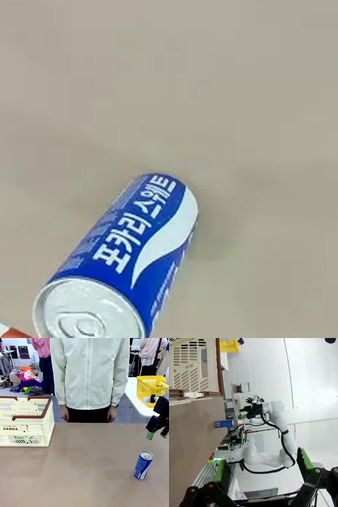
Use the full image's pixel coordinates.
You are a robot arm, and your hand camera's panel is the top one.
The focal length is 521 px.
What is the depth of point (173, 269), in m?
0.27
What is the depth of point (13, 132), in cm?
33.4
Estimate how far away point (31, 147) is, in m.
0.34
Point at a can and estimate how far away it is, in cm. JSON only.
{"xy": [121, 267], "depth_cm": 22.4}
